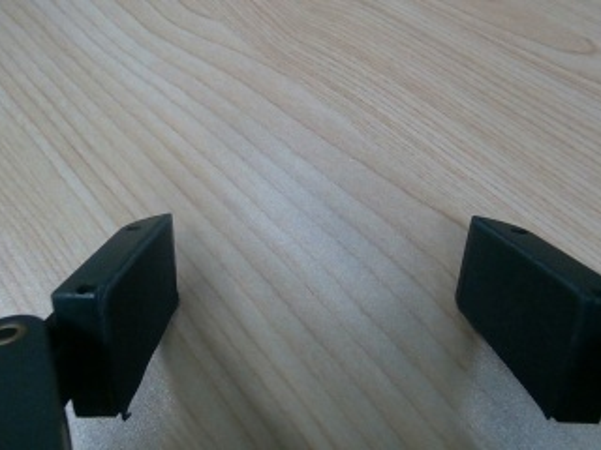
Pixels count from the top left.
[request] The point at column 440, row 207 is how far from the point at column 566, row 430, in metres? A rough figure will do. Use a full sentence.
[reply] Going straight from the point at column 566, row 430 to the point at column 440, row 207 covers 0.06 metres.
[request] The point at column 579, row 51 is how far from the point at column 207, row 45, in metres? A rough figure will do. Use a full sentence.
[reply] Going straight from the point at column 207, row 45 to the point at column 579, row 51 covers 0.14 metres.
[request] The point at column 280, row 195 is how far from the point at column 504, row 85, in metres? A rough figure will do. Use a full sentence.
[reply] Going straight from the point at column 504, row 85 to the point at column 280, row 195 covers 0.09 metres.
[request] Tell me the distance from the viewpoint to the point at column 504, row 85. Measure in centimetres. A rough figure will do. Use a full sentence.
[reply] From where the picture was taken, the point at column 504, row 85 is about 15 centimetres away.
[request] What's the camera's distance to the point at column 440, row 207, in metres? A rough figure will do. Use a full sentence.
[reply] Measured from the camera, the point at column 440, row 207 is 0.12 metres away.
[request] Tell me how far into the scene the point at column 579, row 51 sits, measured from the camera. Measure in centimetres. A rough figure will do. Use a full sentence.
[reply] Measured from the camera, the point at column 579, row 51 is 16 centimetres away.
